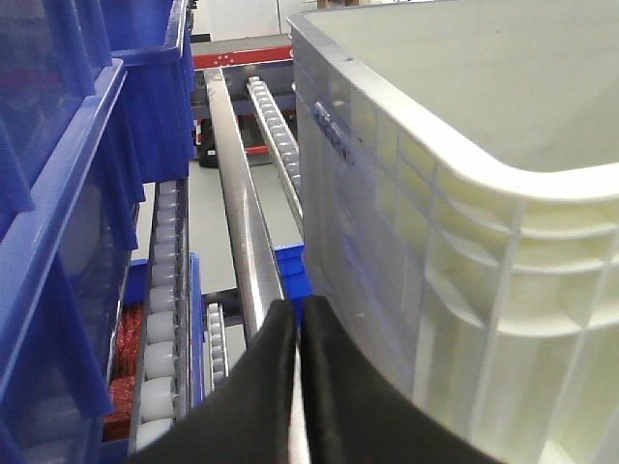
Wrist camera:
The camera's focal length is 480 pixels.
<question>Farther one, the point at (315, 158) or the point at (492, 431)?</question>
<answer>The point at (315, 158).</answer>
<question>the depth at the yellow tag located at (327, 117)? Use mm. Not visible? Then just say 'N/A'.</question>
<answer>N/A</answer>
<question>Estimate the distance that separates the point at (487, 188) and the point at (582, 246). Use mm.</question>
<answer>Roughly 43 mm.</answer>
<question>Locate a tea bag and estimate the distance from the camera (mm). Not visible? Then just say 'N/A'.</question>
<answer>N/A</answer>
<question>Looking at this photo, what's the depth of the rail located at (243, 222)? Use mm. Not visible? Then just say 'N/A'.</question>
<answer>Roughly 499 mm.</answer>
